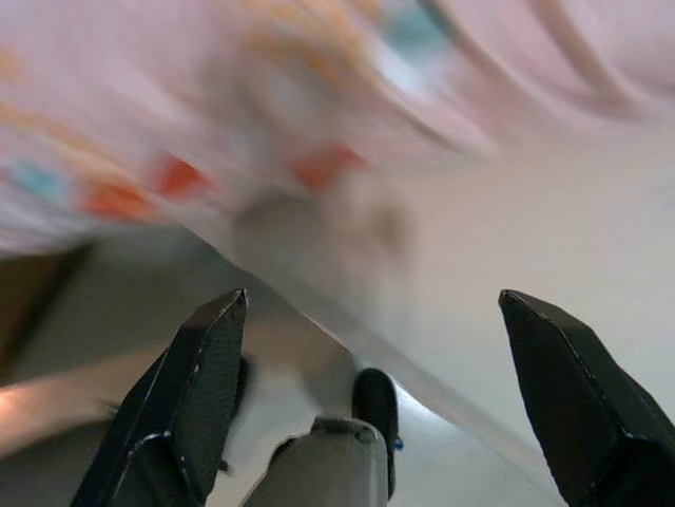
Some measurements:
<question>Answer this for the image: pixel (174, 267) closer to the camera than the pillow at (315, 117)?
A. No B. Yes</question>
<answer>A</answer>
<question>Answer this for the image: pixel (95, 154) closer to the camera than pixel (152, 32)?
A. Yes B. No</question>
<answer>B</answer>
<question>Answer this for the image: pixel (41, 307) closer to the camera than pixel (280, 176)?
A. No B. Yes</question>
<answer>A</answer>
<question>Answer this for the image: pixel (310, 110) closer to the camera than pixel (358, 146)?
A. Yes B. No</question>
<answer>A</answer>
